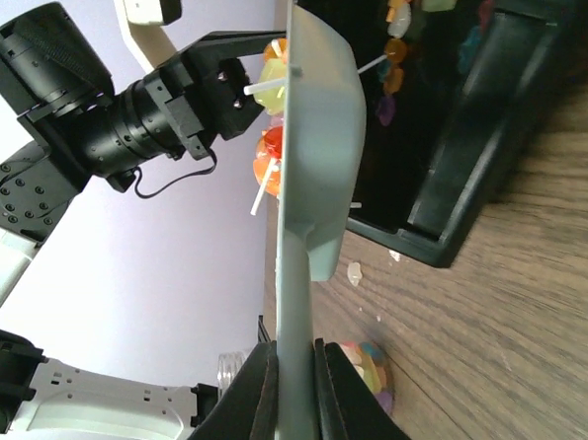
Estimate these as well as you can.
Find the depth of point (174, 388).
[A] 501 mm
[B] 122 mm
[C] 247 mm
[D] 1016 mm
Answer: A
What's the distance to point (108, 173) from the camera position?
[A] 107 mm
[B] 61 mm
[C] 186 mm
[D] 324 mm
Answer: D
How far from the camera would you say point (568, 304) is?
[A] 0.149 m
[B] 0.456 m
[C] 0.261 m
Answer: A
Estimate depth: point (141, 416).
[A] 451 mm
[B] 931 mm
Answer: A
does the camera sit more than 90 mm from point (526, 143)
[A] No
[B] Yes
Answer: B
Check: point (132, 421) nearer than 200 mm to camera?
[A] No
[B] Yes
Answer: A
